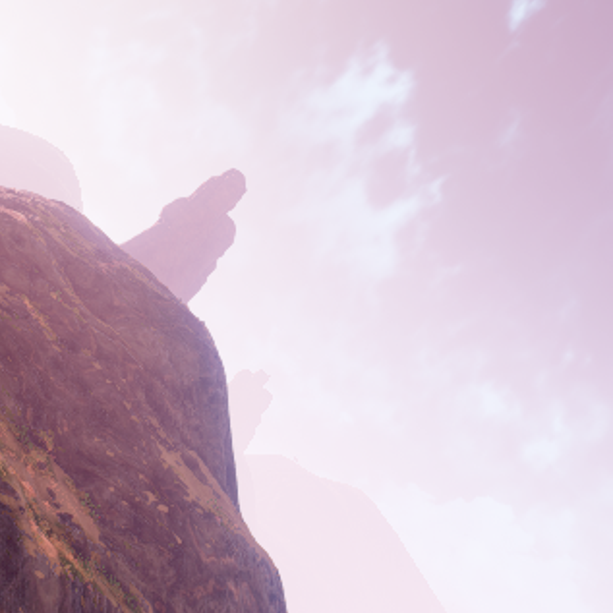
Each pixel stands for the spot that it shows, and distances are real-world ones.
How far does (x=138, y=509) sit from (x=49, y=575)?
1153cm

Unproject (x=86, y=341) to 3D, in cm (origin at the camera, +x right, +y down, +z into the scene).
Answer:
(-1480, 230, 3941)

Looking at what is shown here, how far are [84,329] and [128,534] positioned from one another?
15.2 meters

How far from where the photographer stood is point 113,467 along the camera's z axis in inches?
1291

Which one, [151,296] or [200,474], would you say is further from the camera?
[151,296]

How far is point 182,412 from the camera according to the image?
46.7 metres

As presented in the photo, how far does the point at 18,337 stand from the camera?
106 feet

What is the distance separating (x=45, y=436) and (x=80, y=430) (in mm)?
3657

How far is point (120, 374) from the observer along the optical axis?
134ft

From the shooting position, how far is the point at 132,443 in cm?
3630

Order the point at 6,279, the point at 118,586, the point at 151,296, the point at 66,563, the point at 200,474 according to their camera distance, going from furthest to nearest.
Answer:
the point at 151,296, the point at 200,474, the point at 6,279, the point at 118,586, the point at 66,563

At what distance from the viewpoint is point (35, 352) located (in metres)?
33.0

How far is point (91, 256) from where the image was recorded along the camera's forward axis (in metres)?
52.8

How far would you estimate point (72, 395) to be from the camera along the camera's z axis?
3407 cm

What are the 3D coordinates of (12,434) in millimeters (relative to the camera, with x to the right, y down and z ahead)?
(-13704, 5896, 27280)

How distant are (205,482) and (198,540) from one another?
28.7 ft

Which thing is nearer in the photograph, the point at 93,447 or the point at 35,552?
the point at 35,552

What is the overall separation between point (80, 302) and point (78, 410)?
11.6 m

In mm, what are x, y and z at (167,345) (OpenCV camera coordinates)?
(-11883, 3173, 50328)

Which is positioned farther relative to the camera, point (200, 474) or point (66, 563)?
point (200, 474)

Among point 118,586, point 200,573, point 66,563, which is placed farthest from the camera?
point 200,573

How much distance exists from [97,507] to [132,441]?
7839 mm

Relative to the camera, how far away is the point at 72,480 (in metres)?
29.7
